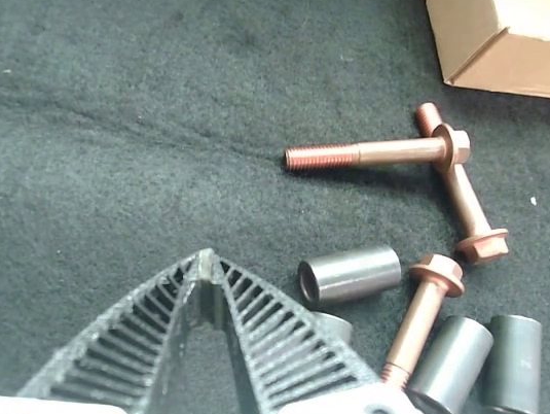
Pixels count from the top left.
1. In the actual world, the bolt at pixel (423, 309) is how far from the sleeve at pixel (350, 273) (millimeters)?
The distance is about 32 millimeters.
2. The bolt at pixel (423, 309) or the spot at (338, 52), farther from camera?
The spot at (338, 52) is further away.
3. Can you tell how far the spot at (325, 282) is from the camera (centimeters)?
Somewhere near 16.2 centimeters.
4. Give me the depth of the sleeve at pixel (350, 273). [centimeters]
Maybe 16.6 centimeters.
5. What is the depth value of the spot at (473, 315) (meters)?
About 0.191 meters.
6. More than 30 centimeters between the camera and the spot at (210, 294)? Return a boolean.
False
